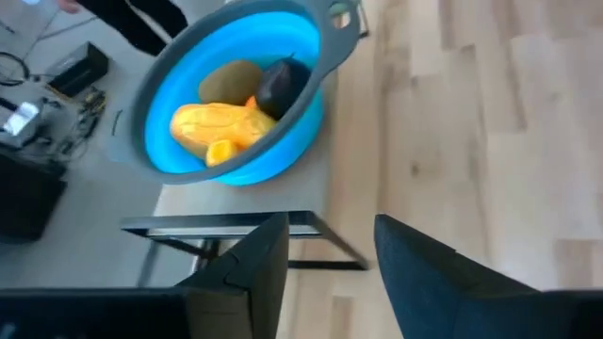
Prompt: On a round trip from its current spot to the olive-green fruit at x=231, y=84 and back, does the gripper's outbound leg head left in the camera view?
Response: yes

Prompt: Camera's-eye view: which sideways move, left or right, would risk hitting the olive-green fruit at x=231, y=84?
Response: left

